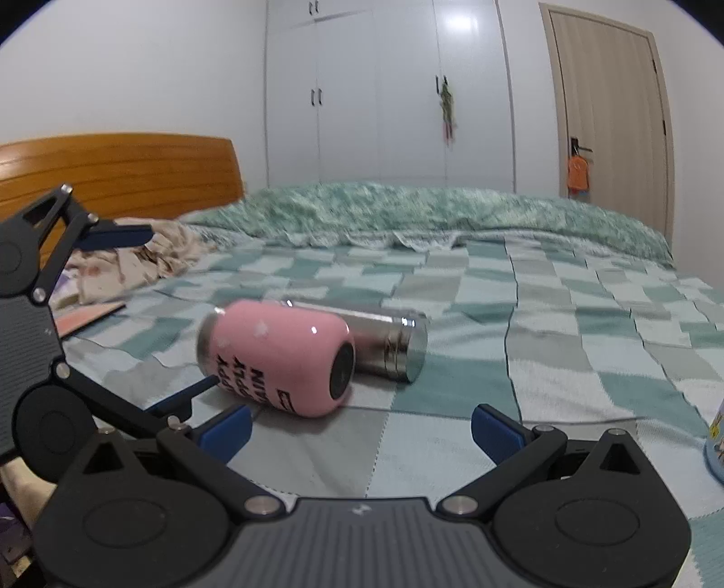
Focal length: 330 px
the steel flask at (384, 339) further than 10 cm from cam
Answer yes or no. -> Yes.
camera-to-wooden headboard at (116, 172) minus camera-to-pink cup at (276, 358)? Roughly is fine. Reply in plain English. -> The wooden headboard at (116, 172) is farther by 83 cm.
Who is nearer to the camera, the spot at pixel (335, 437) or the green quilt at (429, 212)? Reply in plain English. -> The spot at pixel (335, 437) is closer to the camera.
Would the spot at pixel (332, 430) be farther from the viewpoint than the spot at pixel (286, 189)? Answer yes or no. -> No.
